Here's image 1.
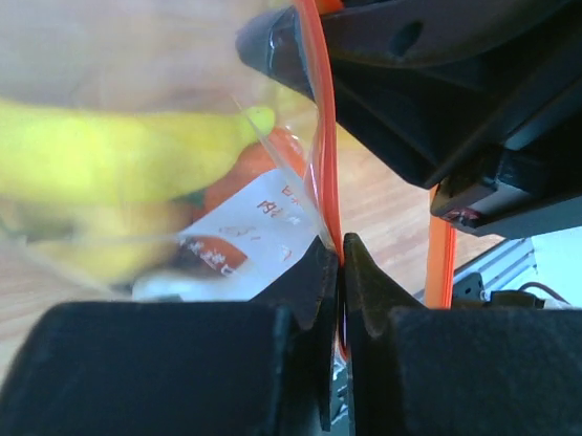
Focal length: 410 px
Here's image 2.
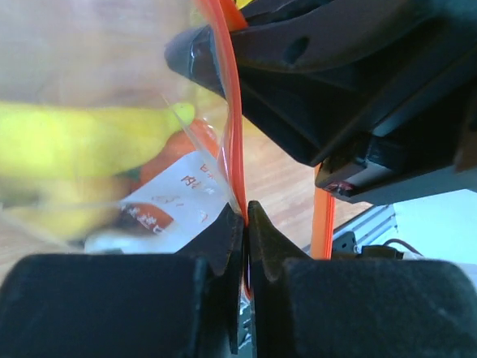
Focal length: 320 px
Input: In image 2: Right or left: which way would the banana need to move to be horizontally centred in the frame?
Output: right
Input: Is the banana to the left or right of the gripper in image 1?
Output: left
